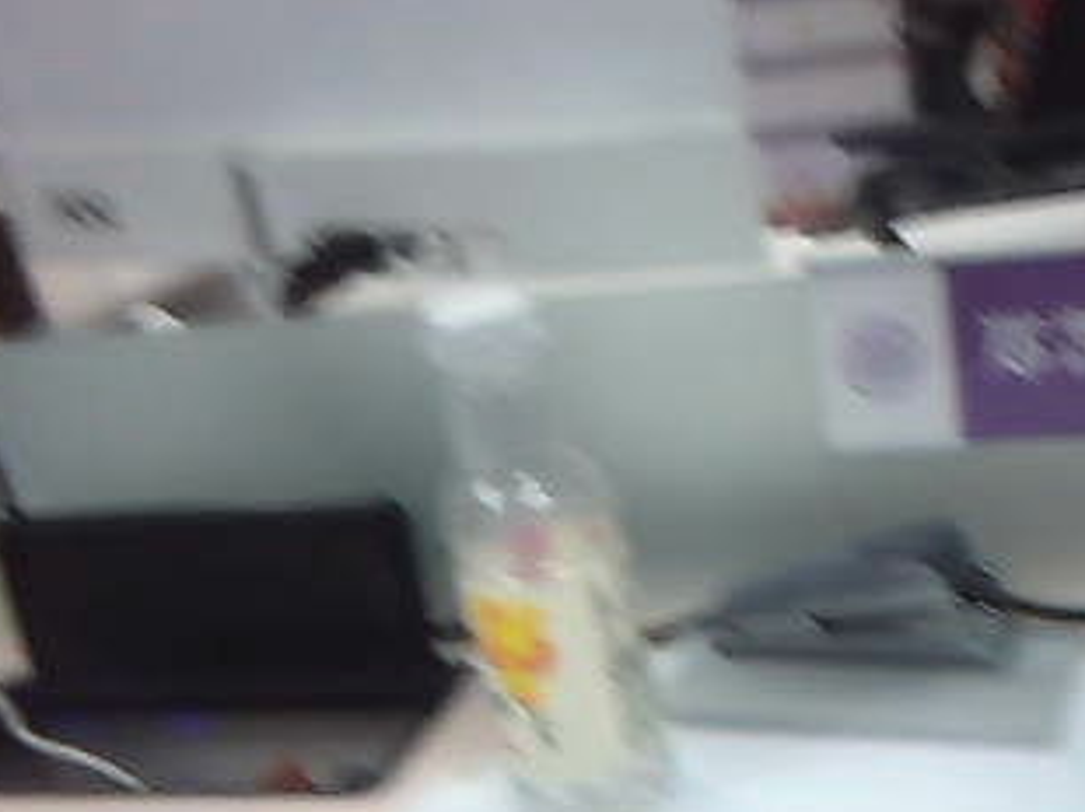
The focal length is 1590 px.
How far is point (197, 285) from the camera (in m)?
1.055
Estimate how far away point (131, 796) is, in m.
0.702
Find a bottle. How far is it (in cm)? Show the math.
Location: (537, 547)
Edges: (456, 569), (621, 535)
Span in the image = √((621 - 456)² + (569 - 535)²) = 168 px
True span ≈ 6.2 cm
Distance from the camera = focal length · true span / span in the image = 1590 · 6.2 / 168 = 58.7 cm
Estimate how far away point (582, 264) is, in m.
0.849
